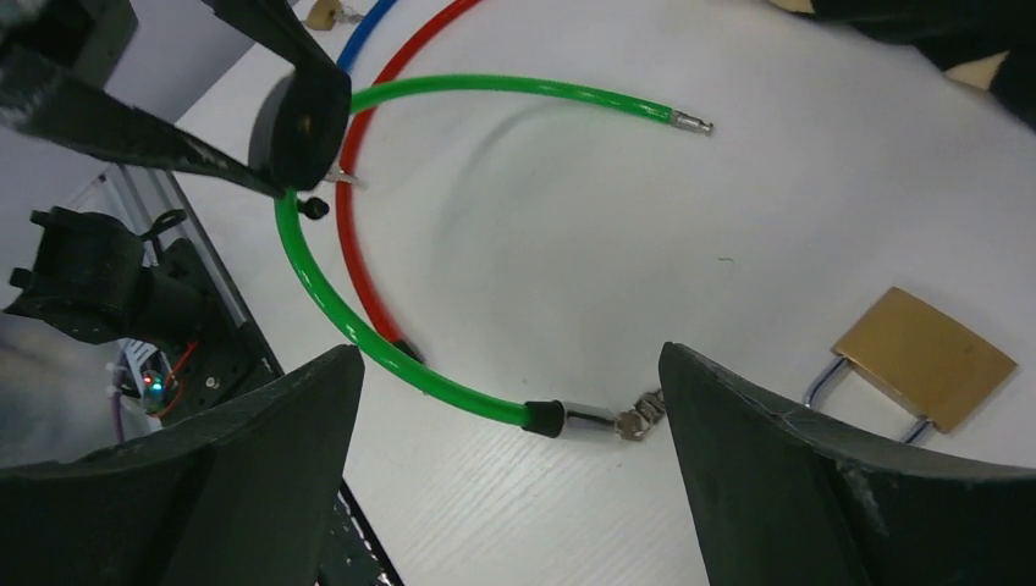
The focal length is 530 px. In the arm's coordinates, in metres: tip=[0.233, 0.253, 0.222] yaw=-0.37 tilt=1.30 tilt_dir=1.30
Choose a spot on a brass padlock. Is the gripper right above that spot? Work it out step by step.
Brass padlock: pixel (911, 350)
Spot straight below the gripper: (623, 443)
Error right in the image: about 0.162 m
Error up in the image: about 0.039 m
Image right, in the arm's axes = (cos(yaw), sin(yaw)) = (cos(-0.37), sin(-0.37)) = (0.932, -0.362)
Image up, in the arm's axes = (-sin(yaw), cos(yaw)) = (0.362, 0.932)
Move = error right * image right + error up * image up = 0.162 * (0.932, -0.362) + 0.039 * (0.362, 0.932) = (0.165, -0.022) m
Target = tip + move = (0.233, 0.253) + (0.165, -0.022) = (0.398, 0.231) m
Length of the move = sqrt(0.165^2 + (-0.022)^2) = 0.166 m
Lined up (within 0.02 m)? 0.166 >= 0.02, so no
